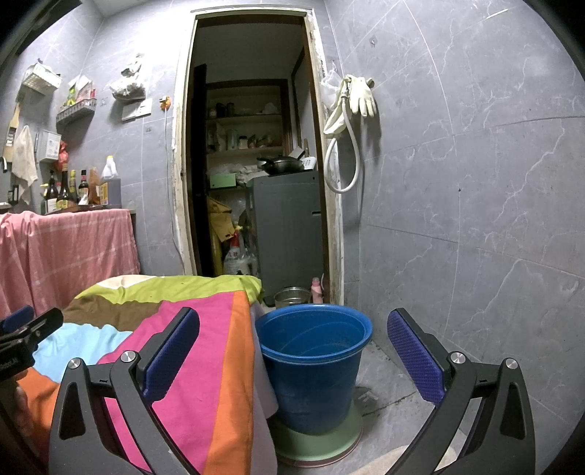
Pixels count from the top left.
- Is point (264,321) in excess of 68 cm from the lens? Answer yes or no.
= No.
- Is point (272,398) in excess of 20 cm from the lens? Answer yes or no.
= Yes.
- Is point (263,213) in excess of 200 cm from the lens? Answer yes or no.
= No.
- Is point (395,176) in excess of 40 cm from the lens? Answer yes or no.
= Yes.
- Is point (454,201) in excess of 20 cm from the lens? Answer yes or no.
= Yes.
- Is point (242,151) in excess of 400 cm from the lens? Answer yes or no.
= No.
